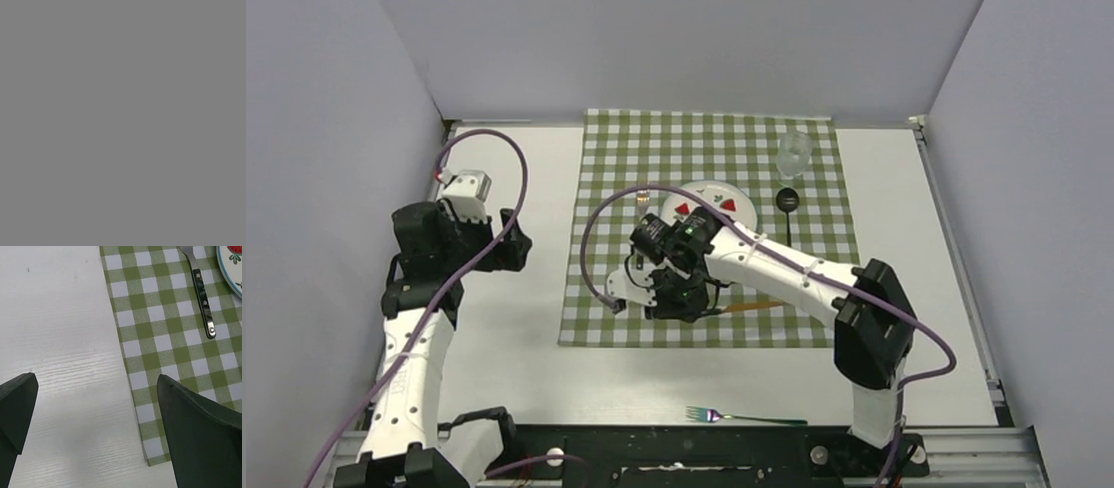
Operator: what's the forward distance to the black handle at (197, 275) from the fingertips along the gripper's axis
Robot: 24.9 centimeters
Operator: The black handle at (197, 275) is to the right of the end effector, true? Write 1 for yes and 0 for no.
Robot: 1
